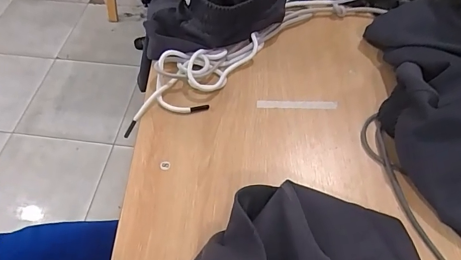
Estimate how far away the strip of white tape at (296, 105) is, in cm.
45.0
